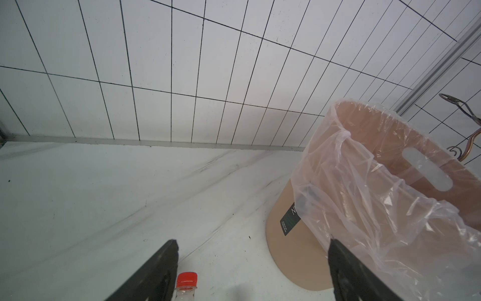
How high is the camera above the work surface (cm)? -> roughly 35.6 centimetres
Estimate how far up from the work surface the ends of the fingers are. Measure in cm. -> roughly 25.9 centimetres
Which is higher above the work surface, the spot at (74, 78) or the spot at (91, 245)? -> the spot at (74, 78)
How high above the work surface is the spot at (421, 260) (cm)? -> roughly 24.5 centimetres
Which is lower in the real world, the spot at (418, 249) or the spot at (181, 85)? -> the spot at (181, 85)
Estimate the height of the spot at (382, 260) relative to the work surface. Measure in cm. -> roughly 22.4 centimetres
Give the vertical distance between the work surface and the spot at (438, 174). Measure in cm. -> roughly 25.3 centimetres
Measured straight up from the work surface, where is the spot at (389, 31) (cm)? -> roughly 39.3 centimetres
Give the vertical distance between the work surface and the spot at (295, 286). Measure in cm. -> roughly 0.0 centimetres
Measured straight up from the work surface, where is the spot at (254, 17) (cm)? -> roughly 31.3 centimetres
